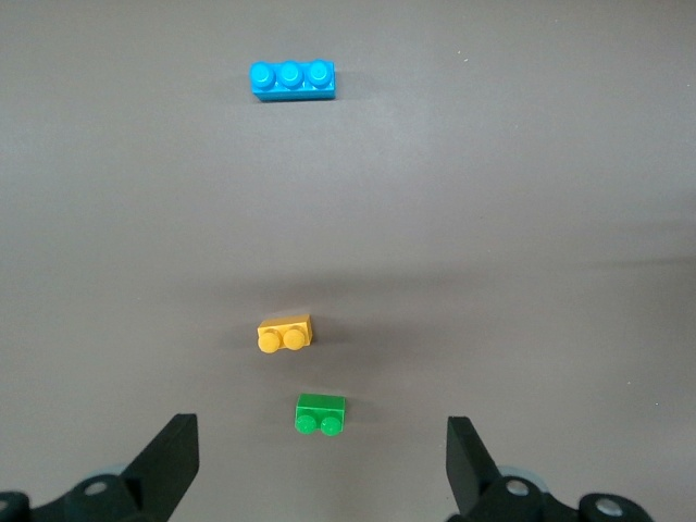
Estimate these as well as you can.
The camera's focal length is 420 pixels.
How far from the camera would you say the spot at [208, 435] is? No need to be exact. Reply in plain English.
It's about 59 centimetres away.
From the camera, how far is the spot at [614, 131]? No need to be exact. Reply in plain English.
It's roughly 52 centimetres from the lens.
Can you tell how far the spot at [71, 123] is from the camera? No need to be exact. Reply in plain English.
It's about 51 centimetres away.
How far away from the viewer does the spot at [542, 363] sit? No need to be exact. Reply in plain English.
Looks like 57 centimetres.
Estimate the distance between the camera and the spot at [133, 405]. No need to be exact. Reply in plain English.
Roughly 58 centimetres from the viewpoint.
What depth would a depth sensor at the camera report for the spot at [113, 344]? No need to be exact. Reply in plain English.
The spot at [113, 344] sits about 57 centimetres away.
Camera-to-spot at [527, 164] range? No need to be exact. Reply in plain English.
I'd say 52 centimetres.
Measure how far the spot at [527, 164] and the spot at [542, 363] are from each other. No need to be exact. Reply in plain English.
That's roughly 27 centimetres.
